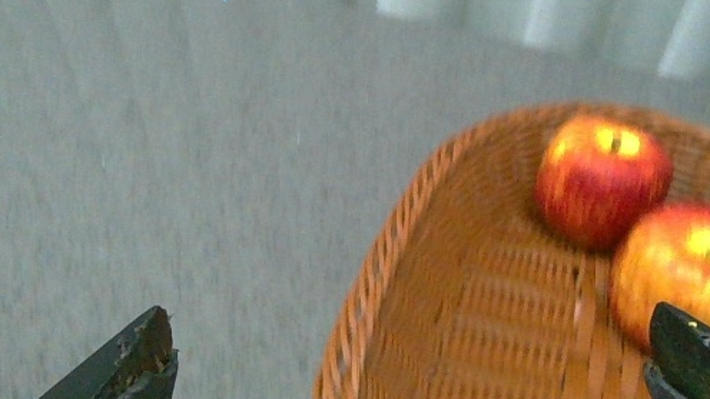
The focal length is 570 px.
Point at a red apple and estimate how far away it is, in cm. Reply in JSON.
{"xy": [604, 173], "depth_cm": 29.5}
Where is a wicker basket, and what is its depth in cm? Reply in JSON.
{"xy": [481, 398], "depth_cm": 26.9}
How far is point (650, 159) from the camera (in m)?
0.300
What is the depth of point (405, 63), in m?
0.549
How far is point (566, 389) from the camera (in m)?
0.273
